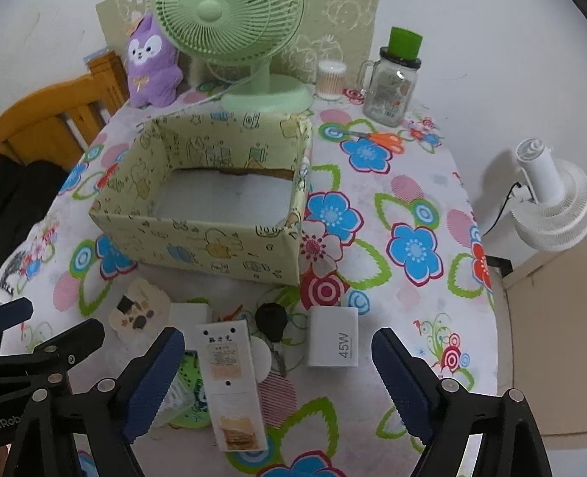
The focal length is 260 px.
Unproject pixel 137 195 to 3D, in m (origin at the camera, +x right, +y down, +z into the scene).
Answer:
(-0.177, -0.053, 0.259)

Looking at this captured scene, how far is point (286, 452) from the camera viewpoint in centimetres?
18.3

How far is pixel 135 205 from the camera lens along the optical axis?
0.845ft

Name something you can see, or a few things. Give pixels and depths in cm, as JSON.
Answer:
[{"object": "table", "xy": [427, 173], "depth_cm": 37.9}]

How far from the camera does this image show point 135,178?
0.825 feet

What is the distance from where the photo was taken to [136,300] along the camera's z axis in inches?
9.60

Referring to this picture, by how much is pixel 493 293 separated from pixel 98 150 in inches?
65.48

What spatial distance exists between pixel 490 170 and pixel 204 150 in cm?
80.8

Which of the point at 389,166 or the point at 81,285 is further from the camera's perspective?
the point at 389,166

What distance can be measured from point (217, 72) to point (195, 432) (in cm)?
65.8

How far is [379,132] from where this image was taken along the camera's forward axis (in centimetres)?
42.6

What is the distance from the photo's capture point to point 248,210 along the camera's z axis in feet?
1.021

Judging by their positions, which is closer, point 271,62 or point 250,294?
point 250,294

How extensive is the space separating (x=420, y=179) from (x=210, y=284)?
0.339m

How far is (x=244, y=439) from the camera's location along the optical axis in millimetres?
170

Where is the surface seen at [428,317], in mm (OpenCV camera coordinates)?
(155, 86, 258)

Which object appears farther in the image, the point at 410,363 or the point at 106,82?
the point at 106,82

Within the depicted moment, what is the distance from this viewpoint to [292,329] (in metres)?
0.249
